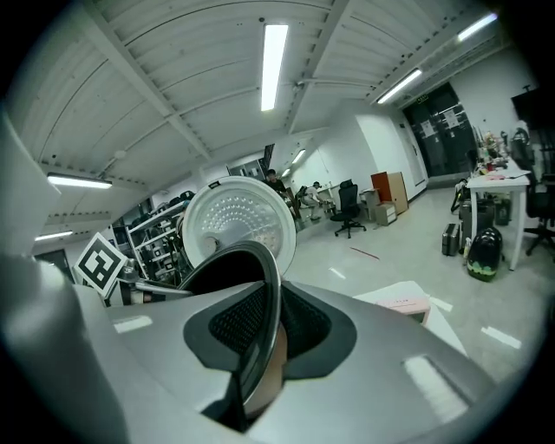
Are the camera and the spot at pixel (284, 99) more than 1.1 meters apart? Reply YES or NO.
YES
Who's farther from the camera here, the spot at pixel (177, 148) or the spot at pixel (362, 297)?
the spot at pixel (177, 148)
Camera-to-spot at pixel (338, 148) range?
3.12 meters
Distance from the spot at pixel (284, 99) to the spot at pixel (338, 148)?
1.99 meters
